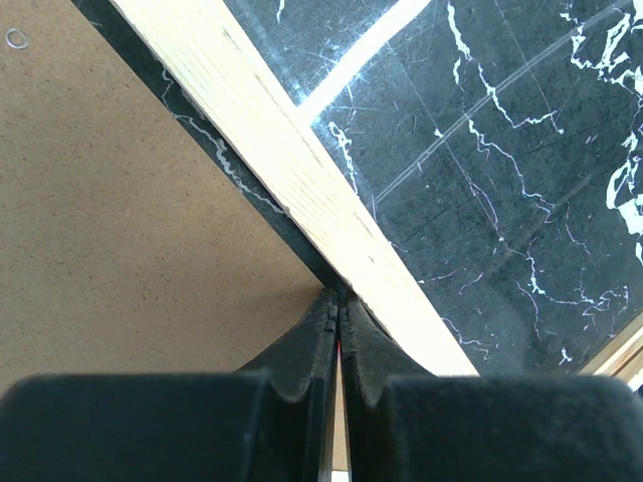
Q1. Compare the spot at (406, 321) with the spot at (284, 270): which one is closer to the camera?
A1. spot at (284, 270)

Q2. Roughly how far is the spot at (638, 286) from the spot at (218, 221) in the actual scene? Measure in centimeters.
A2. 24

Q3. What distance separates the spot at (218, 221) from the camera? Measure in centimeters.
A3. 12

Q4. What's the camera's distance to the spot at (638, 286)? Measure in centimeters.
A4. 23

Q5. What is the distance between the camera and the spot at (469, 147)? Measure in centimeters.
A5. 15

